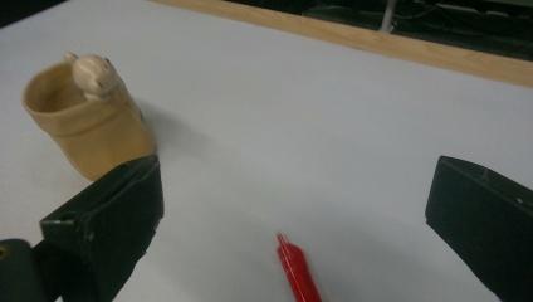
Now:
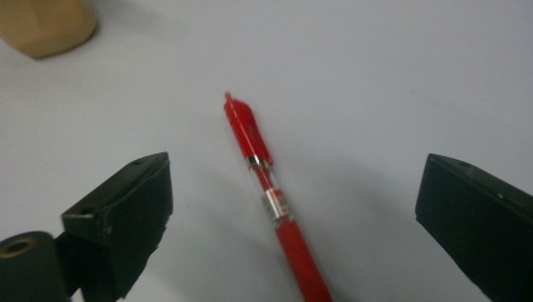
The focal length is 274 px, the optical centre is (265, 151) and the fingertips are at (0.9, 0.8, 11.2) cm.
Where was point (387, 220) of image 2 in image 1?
out of view
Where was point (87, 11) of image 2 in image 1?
[148, 141]
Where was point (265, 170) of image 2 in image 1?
out of view
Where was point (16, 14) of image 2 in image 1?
[95, 155]
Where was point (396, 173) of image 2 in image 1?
out of view
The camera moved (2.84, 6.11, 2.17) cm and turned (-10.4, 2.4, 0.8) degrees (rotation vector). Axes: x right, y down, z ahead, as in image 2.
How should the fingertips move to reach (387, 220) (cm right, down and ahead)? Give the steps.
Match in image 1: out of view, so can't triangulate
Estimated depth ~ 14.6 cm
Right of the camera = (x - centre x) * depth / focal length = (387 - 265) * 14.6 / 274 = 6.5 cm
Down from the camera = (y - centre y) * depth / focal length = (220 - 151) * 14.6 / 274 = 3.7 cm
Offset = (right, down, depth) - fingertips = (6.5, 3.7, 14.6) - (0.9, 0.8, 11.2) = (5.6, 2.9, 3.4) cm
Would closing now pinch that exact spot? no
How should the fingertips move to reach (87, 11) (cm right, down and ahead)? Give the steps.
Match in image 1: (148, 141)
Lens distortion: small
Corrected for the turn = (148, 141) rotated by (10.4, -2.4, -0.8) degrees = (131, 91)
Disparity in y = 91 - 11 = 80 px
Pixels from centre = 91 - 151 = -60 px
Depth = (focal length * move down - pixels from centre * move ahead) / disparity = (274 * 6.11 - (-60) * 2.17) / 80 = (1674.14 - (-130.2)) / 80 = 1804.34 / 80 = 22.6 cm
Right of the camera ~ -14.9 cm
Down from the camera ~ -11.7 cm
Offset = (right, down, depth) - fingertips = (-14.9, -11.7, 22.6) - (0.9, 0.8, 11.2) = (-15.8, -12.5, 11.4) cm
Would closing now pinch that exact spot? no
